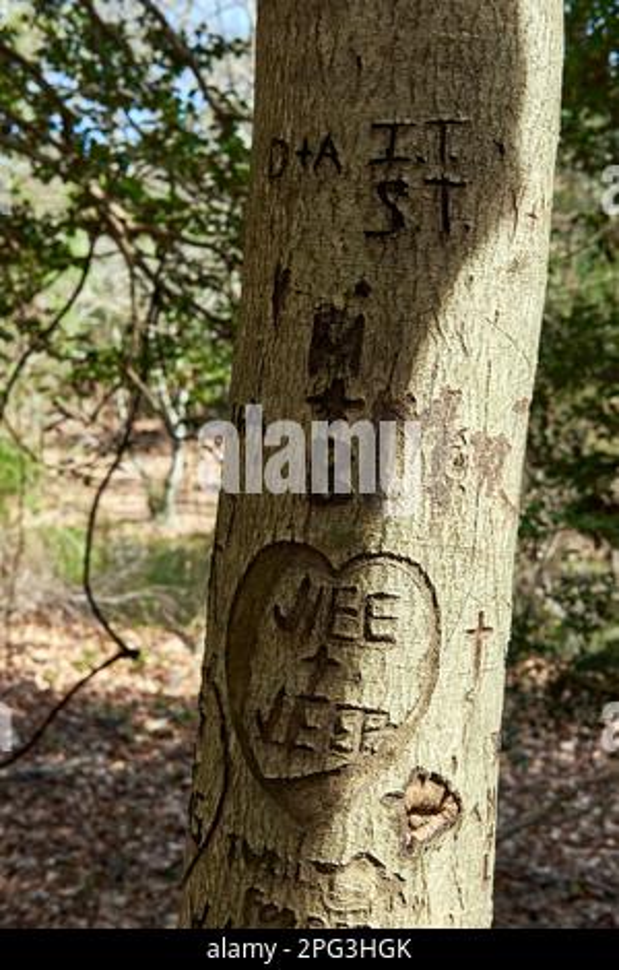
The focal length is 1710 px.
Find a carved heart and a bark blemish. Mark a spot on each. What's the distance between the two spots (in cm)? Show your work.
Carved heart: pixel (329, 667), depth ≈ 144.0 cm
Bark blemish: pixel (430, 807), depth ≈ 144.8 cm
Gap in the image plane ≈ 14.7 cm
Depth gap = 144.8 - 144.0 = 0.8 cm
Distance = √(gap in the image plane² + depth gap²) = √(14.7² + 0.8²) = 14.7 cm
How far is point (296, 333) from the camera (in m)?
1.459
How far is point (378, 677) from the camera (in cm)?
143.4
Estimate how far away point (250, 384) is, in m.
1.495
